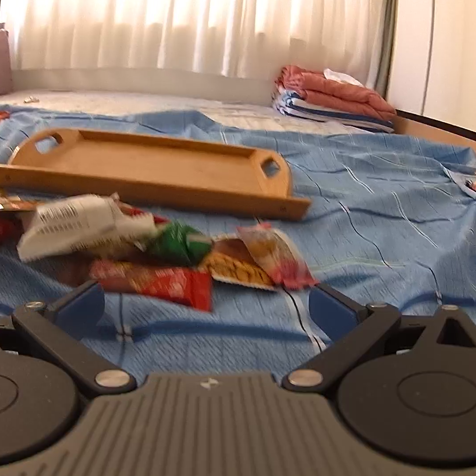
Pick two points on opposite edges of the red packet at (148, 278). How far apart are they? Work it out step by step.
Real size: about 7.9 cm
Endpoints: (90, 266), (211, 292)
Size in the image = sqrt((211 - 90)^2 + (292 - 266)^2) = 124 px
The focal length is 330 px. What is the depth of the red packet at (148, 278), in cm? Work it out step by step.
Distance from the camera = focal length * real size / size in the image = 330 * 7.9 / 124 = 21.0 cm
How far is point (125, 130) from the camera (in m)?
0.662
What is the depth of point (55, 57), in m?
1.584
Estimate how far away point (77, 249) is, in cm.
21.3
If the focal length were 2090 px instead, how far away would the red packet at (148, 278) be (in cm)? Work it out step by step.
Distance from the camera = focal length * real size / size in the image = 2090 * 7.9 / 124 = 133.2 cm
